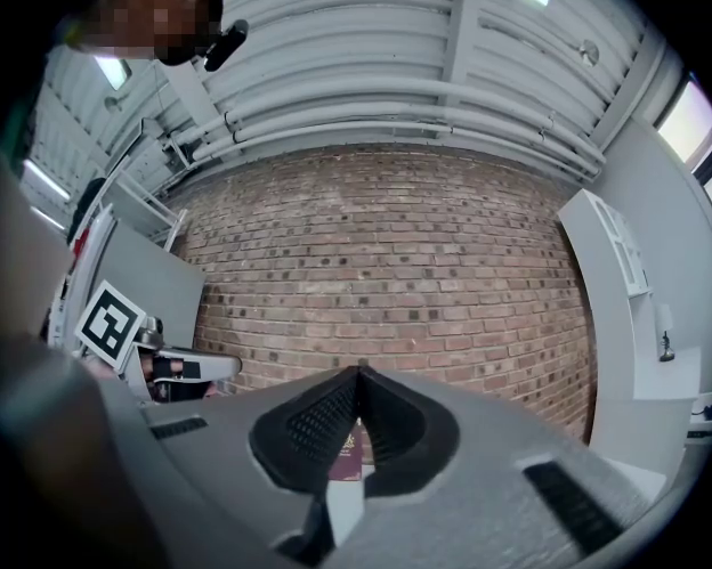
the spot at pixel [391, 366] depth value ... 23.1 inches.
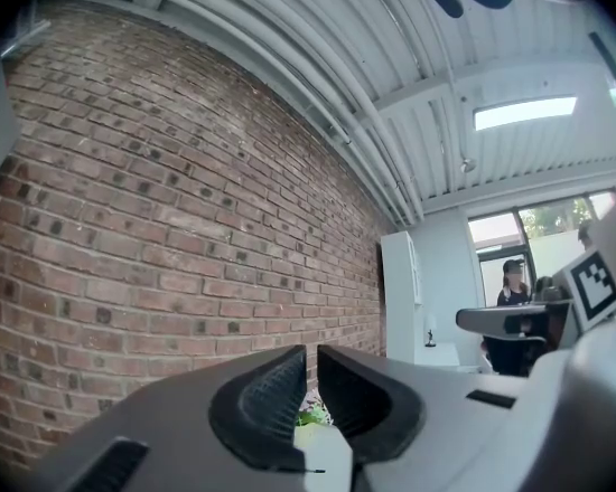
the spot at pixel [272, 205] depth value ... 27.6 inches.
